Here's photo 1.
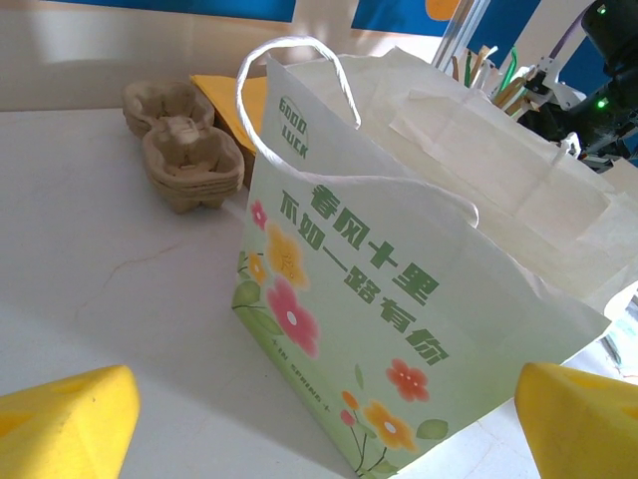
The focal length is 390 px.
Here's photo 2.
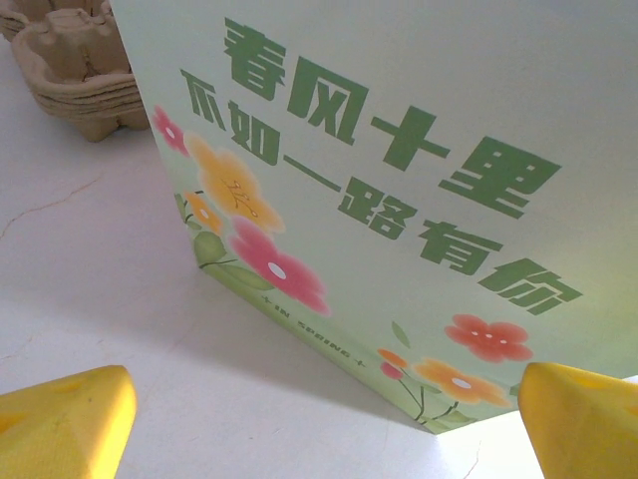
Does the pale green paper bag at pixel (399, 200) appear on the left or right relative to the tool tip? right
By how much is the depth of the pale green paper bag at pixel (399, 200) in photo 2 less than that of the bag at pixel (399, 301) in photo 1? 9.2 cm
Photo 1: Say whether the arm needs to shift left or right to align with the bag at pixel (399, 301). right
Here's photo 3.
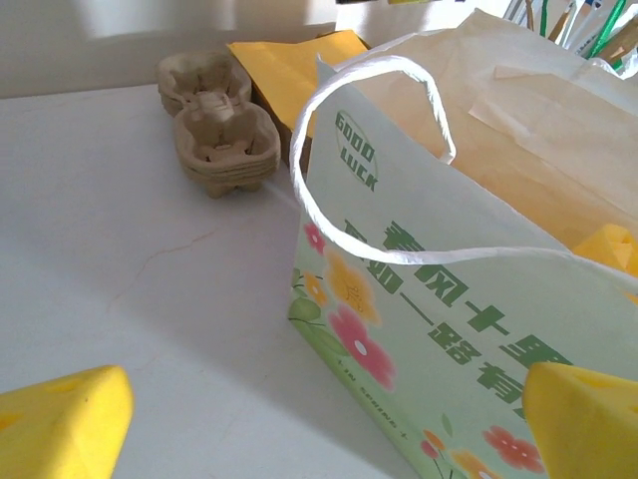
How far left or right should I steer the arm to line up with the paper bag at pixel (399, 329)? right 4.1 cm
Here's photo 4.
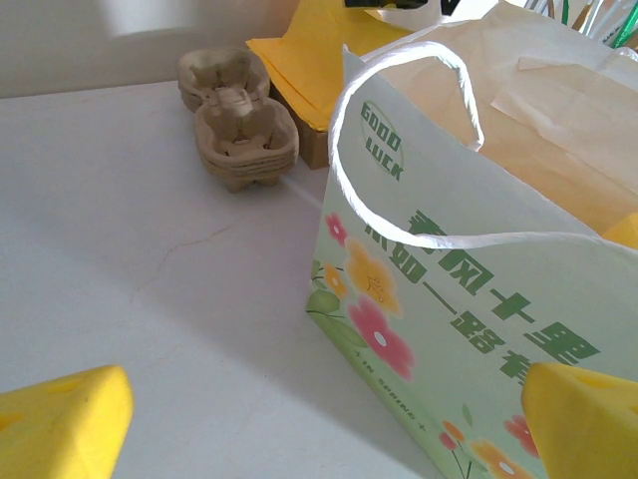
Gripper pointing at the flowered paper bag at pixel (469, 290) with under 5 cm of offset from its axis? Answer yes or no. no
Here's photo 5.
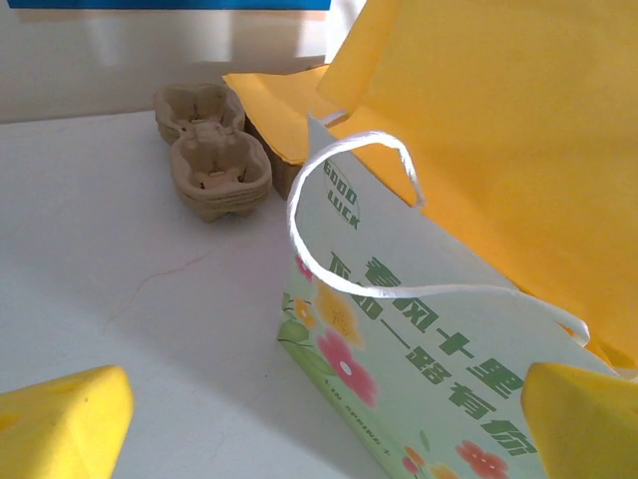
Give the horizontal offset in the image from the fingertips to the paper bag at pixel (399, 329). right 3.9 cm
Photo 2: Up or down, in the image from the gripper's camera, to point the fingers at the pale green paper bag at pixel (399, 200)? up
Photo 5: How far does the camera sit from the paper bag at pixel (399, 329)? roughly 20.3 cm
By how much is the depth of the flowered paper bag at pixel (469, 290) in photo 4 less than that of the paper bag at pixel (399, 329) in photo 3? 4.1 cm
